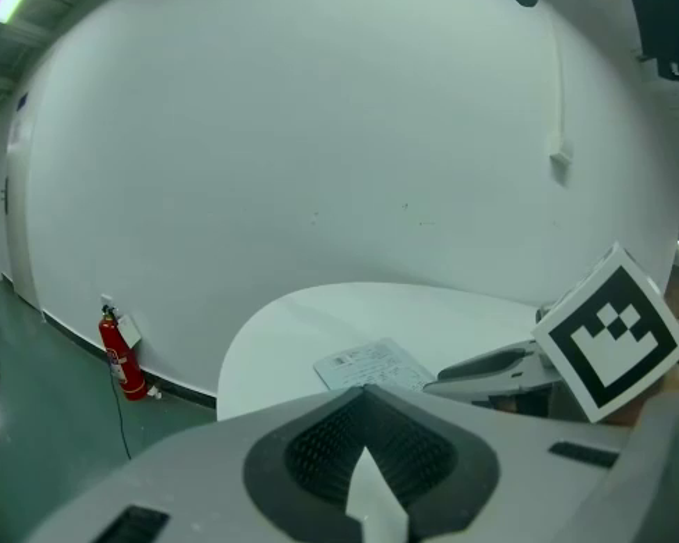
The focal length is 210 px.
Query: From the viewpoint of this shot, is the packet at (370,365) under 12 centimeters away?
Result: no
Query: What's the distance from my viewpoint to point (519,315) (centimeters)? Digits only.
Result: 48.2
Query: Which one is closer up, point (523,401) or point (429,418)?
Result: point (429,418)
